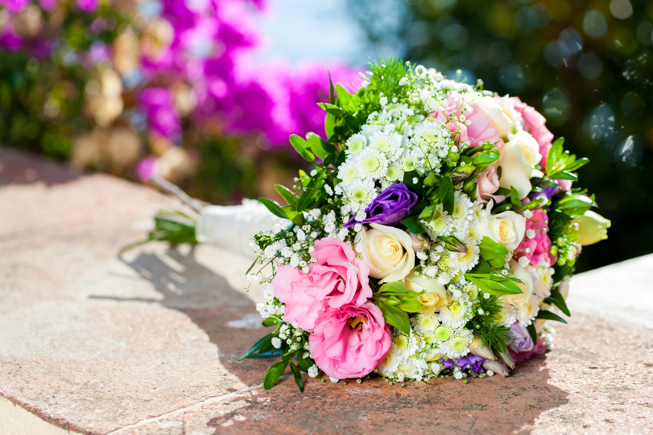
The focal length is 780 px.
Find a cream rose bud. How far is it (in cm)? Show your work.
Position in the image: (520, 163)
Edge pixels: (519, 198), (523, 131)
Size in pixels = sqrt((523 - 519)**2 + (198 - 131)**2) = 67 px
Physical size ~ 4.5 cm
Depth = focal length * physical size / size in pixels = 780 * 4.5 / 67 = 52.4 cm
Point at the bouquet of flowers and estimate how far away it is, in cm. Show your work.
Position in the image: (422, 234)
Edge pixels: (241, 357), (560, 140)
Size in pixels = sqrt((560 - 241)**2 + (357 - 140)**2) = 386 px
Physical size ~ 25.4 cm
Depth = focal length * physical size / size in pixels = 780 * 25.4 / 386 = 51.3 cm
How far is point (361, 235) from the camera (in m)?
0.498
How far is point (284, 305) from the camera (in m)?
0.522
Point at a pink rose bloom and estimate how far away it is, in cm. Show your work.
Position in the image: (322, 283)
Edge pixels: (285, 303), (364, 261)
Size in pixels = sqrt((364 - 285)**2 + (303 - 261)**2) = 89 px
Physical size ~ 5.7 cm
Depth = focal length * physical size / size in pixels = 780 * 5.7 / 89 = 50.0 cm
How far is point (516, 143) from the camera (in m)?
0.528
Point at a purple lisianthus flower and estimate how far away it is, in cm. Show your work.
Position in the image: (388, 206)
Edge pixels: (345, 227), (414, 193)
Size in pixels = sqrt((414 - 345)**2 + (227 - 193)**2) = 77 px
Physical size ~ 4.9 cm
Depth = focal length * physical size / size in pixels = 780 * 4.9 / 77 = 49.6 cm
